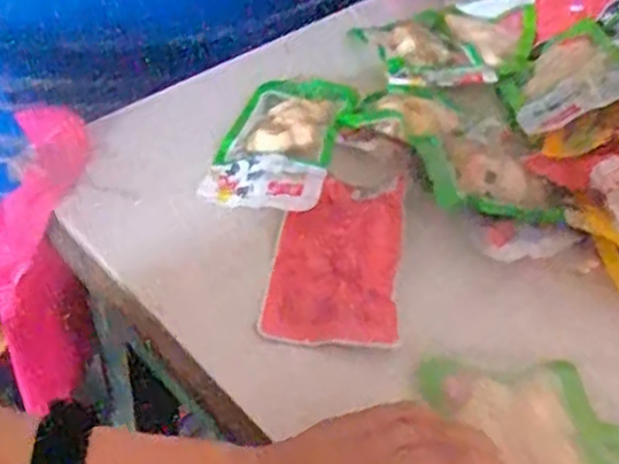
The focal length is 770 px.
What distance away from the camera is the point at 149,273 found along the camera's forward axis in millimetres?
450

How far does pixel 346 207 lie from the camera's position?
0.481m

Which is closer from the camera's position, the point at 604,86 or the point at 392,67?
the point at 604,86

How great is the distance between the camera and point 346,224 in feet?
1.547

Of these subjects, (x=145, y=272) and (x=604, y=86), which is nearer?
(x=145, y=272)

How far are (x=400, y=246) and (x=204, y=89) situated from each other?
0.200 meters

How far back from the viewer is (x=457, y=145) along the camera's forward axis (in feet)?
1.664

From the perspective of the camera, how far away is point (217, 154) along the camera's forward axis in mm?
517

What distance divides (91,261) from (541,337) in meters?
0.261

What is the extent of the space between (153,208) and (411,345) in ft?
0.599

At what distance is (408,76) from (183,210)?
202 mm

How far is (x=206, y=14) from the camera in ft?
3.405

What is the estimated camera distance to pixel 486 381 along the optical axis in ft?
1.320

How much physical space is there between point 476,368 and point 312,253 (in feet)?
0.379

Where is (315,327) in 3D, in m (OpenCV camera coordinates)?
(0.003, 0.053, 0.426)

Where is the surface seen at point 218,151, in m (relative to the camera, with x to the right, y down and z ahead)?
(-0.062, -0.055, 0.518)

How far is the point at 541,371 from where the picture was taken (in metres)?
0.412

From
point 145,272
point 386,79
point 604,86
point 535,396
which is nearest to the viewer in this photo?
point 535,396

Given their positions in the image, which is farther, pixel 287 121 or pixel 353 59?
pixel 353 59

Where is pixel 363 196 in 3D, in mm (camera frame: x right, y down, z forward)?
(34, -22, 487)

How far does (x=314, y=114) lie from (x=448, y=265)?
0.500 feet

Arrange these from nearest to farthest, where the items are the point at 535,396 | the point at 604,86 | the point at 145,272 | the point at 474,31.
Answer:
1. the point at 535,396
2. the point at 145,272
3. the point at 604,86
4. the point at 474,31

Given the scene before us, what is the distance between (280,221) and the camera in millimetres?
477
